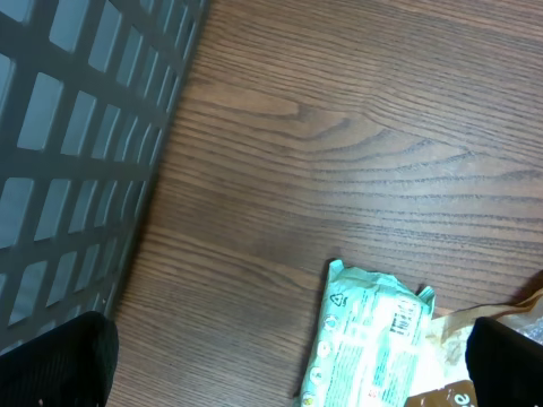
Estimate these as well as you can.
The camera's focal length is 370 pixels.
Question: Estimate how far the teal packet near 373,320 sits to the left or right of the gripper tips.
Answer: 0.062 meters right to line up with the teal packet near 373,320.

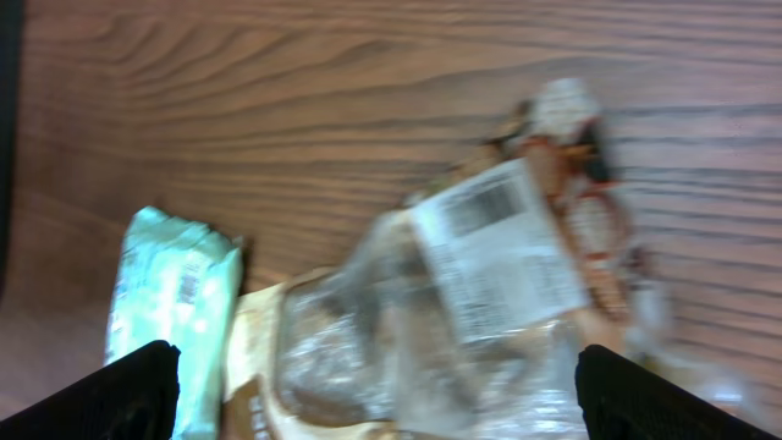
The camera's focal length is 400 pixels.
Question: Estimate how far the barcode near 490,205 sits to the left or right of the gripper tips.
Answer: 0.033 meters right to line up with the barcode near 490,205.

